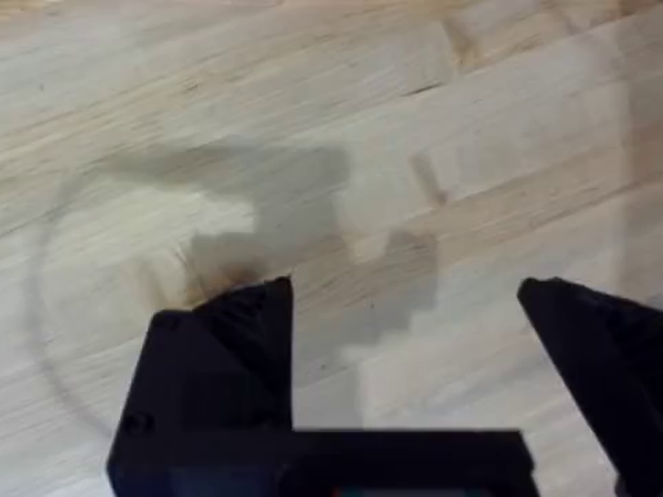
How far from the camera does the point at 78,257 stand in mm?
345

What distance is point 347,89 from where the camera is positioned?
383 mm

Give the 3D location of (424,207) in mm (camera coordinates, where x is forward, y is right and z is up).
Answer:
(401, 72, 32)

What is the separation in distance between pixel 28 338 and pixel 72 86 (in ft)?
0.591

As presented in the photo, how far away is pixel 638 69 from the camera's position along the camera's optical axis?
437 mm

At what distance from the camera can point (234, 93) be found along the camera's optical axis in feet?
1.194

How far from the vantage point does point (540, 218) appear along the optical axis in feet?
1.391

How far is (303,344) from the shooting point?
38.4 cm

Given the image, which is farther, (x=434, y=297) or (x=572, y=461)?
(x=572, y=461)

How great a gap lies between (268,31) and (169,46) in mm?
73

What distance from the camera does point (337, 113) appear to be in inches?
15.04

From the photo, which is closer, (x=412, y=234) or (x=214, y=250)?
(x=214, y=250)

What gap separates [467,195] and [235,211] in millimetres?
183

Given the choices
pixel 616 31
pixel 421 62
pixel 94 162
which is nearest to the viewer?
pixel 94 162

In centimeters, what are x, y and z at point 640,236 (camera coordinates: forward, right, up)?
(44.6, 25.9, 1.0)

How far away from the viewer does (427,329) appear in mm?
407

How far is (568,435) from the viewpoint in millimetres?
440

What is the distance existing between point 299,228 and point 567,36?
266mm

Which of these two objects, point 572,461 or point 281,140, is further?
point 572,461

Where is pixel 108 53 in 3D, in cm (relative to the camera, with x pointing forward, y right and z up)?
(34.3, -15.6, 13.7)

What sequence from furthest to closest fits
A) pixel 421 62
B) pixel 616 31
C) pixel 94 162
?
1. pixel 616 31
2. pixel 421 62
3. pixel 94 162

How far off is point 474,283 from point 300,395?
165 mm

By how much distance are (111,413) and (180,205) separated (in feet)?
0.526
